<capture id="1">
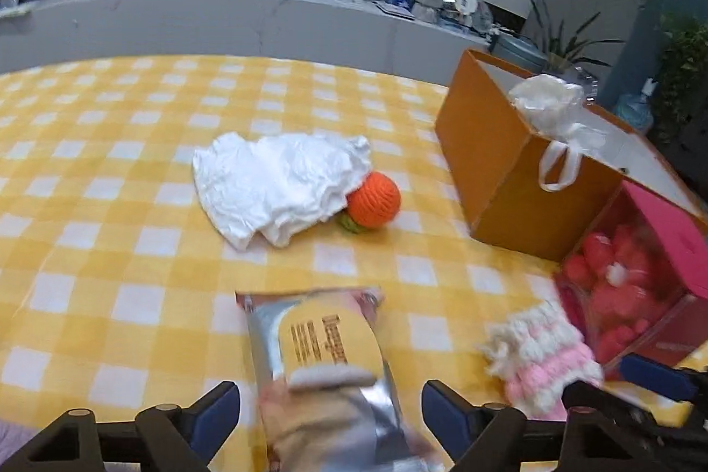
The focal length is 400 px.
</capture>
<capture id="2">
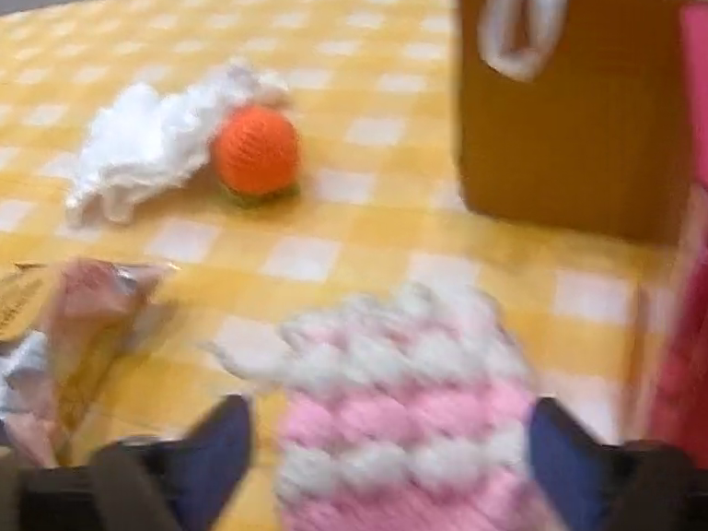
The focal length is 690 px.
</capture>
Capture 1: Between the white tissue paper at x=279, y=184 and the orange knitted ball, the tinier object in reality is the orange knitted ball.
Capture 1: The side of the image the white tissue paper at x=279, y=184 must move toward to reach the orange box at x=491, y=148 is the right.
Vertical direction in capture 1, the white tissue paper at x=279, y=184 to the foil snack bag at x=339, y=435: down.
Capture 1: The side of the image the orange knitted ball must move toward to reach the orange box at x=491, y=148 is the right.
